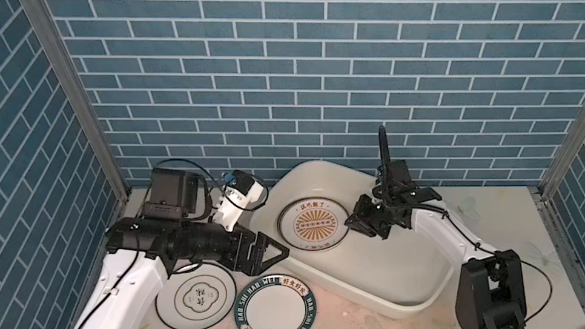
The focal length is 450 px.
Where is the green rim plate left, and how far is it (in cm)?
(272, 309), 99.5 cm
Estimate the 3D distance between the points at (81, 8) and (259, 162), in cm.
51.2
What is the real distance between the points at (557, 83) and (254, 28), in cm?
69.5
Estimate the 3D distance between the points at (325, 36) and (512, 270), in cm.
60.1
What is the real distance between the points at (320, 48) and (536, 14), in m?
0.445
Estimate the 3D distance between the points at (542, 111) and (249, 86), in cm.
70.9
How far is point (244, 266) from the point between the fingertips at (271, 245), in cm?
9.5
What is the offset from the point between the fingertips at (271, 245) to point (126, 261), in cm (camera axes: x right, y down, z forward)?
-14.2, 0.9, -24.9
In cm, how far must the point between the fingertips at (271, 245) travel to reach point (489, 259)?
35.5
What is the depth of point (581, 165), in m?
1.134
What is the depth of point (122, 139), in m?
1.138
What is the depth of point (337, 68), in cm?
99.0
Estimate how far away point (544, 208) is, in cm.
124.9
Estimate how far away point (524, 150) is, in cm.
118.0
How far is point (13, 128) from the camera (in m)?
0.826
